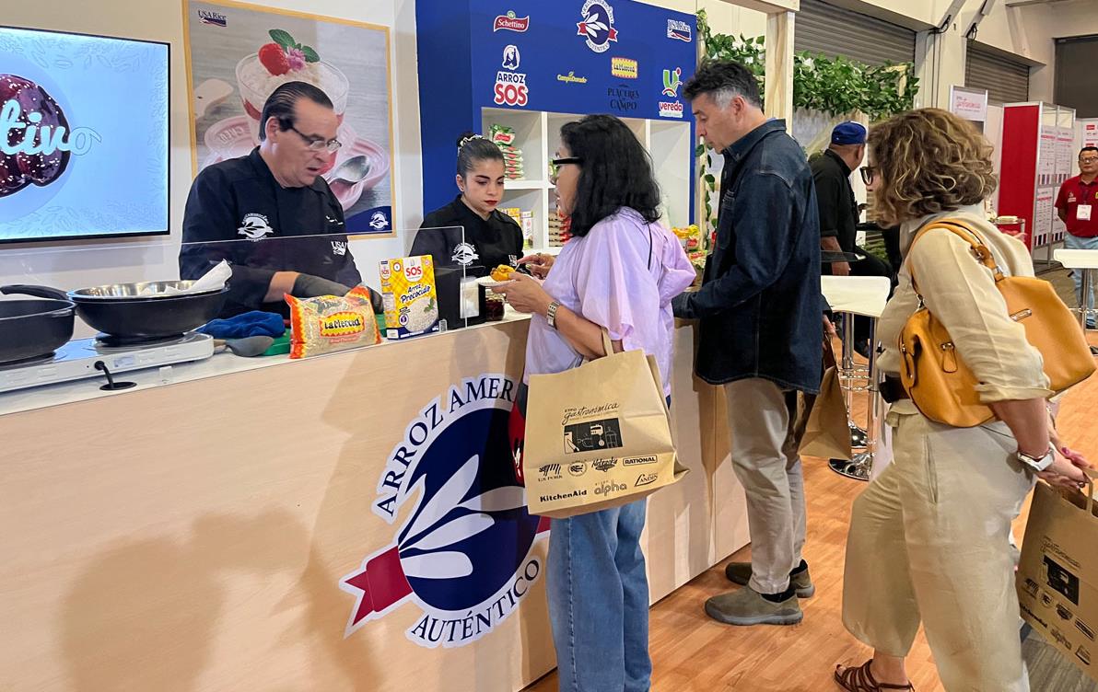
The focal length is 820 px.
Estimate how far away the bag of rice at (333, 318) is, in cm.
179.2
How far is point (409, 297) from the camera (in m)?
1.94
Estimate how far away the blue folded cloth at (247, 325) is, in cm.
176.9
